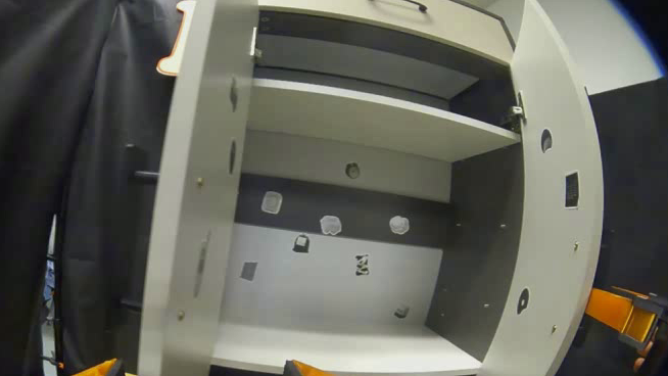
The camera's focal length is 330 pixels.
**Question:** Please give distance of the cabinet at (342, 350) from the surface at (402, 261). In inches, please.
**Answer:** Around 11.4 inches.

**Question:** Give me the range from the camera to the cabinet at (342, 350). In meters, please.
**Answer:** The cabinet at (342, 350) sits about 0.502 meters away.

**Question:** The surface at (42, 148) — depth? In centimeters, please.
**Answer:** I'd say 49.2 centimeters.

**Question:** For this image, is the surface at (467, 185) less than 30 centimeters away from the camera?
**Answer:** nope

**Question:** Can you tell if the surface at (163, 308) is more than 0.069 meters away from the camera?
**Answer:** yep

